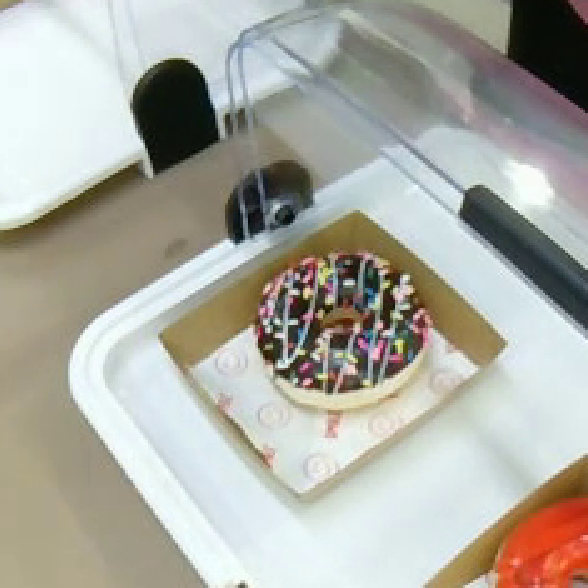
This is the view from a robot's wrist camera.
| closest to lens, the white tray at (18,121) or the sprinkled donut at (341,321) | The sprinkled donut |
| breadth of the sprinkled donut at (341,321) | 8.9 centimeters |
